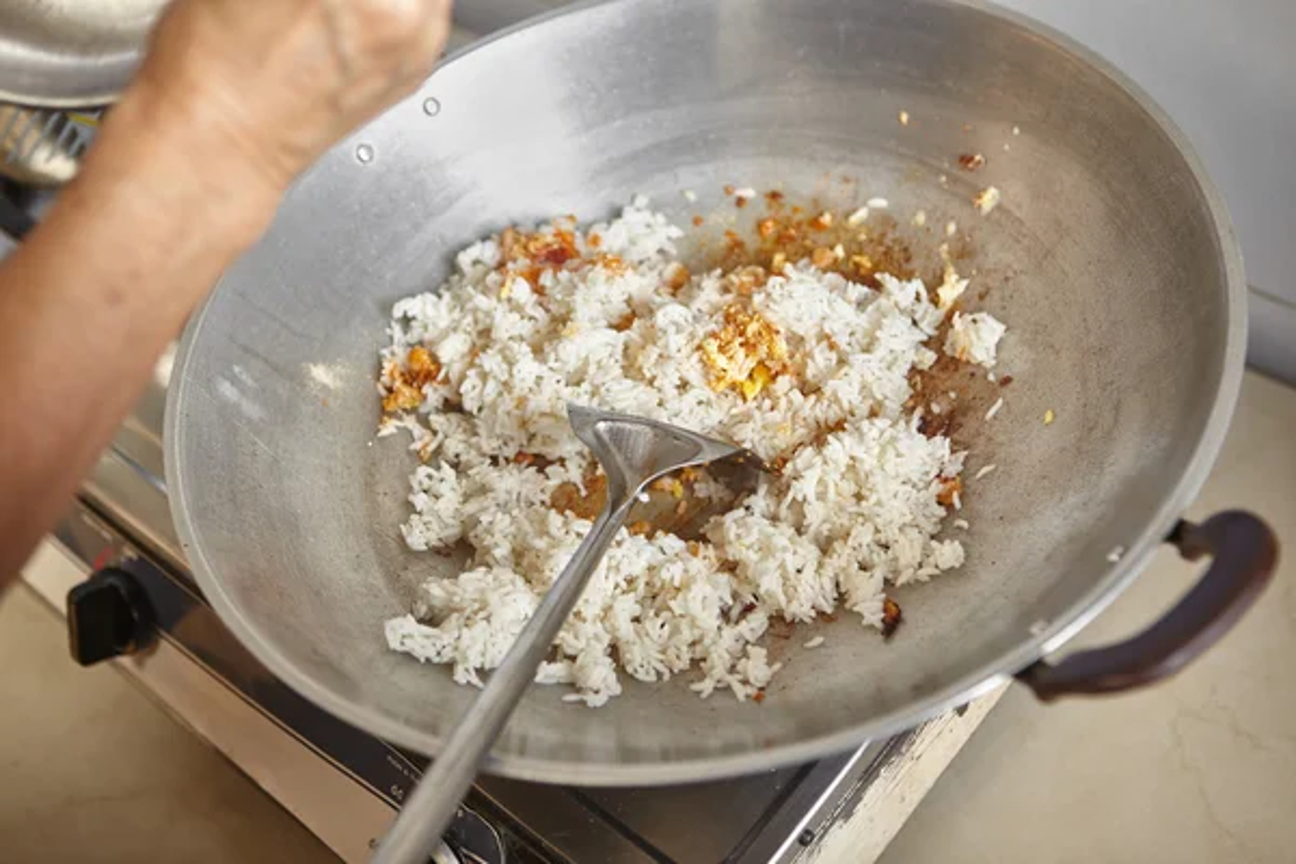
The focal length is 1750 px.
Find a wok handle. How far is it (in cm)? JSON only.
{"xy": [1184, 621], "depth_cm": 62.0}
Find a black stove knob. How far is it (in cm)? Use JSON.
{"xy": [106, 616], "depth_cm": 82.7}
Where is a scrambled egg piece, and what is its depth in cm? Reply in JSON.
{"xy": [744, 353], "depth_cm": 82.6}
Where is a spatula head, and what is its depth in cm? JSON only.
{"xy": [646, 450], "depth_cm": 77.9}
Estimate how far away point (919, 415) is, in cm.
80.3
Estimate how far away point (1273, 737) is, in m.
0.79
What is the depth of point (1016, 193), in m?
0.82
